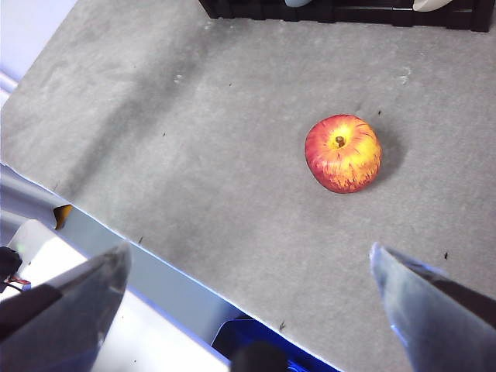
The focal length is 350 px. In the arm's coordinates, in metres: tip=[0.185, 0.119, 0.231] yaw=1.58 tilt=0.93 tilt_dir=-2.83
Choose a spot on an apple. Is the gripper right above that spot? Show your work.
Apple: at (342, 152)
Going straight down, the gripper lands at: (344, 326)
Offset right in the picture: about 0.026 m
Offset up in the picture: about 0.137 m
Picture right, in the arm's axes = (cos(yaw), sin(yaw)) = (cos(1.58), sin(1.58)) = (-0.009, 1.000)
Picture up, in the arm's axes = (-sin(yaw), cos(yaw)) = (-1.000, -0.009)
Move = offset right * picture right + offset up * picture up = 0.026 * (-0.009, 1.000) + 0.137 * (-1.000, -0.009) = (-0.137, 0.025) m
New position = tip + move = (0.185, 0.119) + (-0.137, 0.025) = (0.048, 0.144) m
Length of the move = sqrt((-0.137)^2 + 0.025^2) = 0.139 m
Lined up (within 0.02 m)? 0.139 >= 0.02, so no
